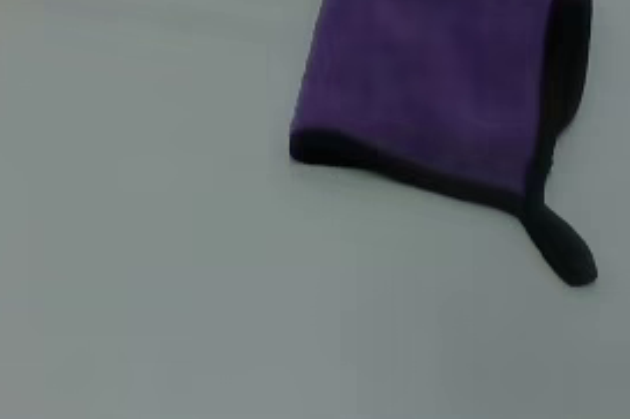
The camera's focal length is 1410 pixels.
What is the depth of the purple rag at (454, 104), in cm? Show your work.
Real size ≈ 10.9 cm
Opposite edges: (305, 69), (562, 130)
Size in the image = √((562 - 305)² + (130 - 69)²) = 264 px
Depth = focal length · real size / size in the image = 1410 · 10.9 / 264 = 58.2 cm
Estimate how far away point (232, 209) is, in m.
0.572
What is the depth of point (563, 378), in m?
0.534
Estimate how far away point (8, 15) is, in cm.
62.6
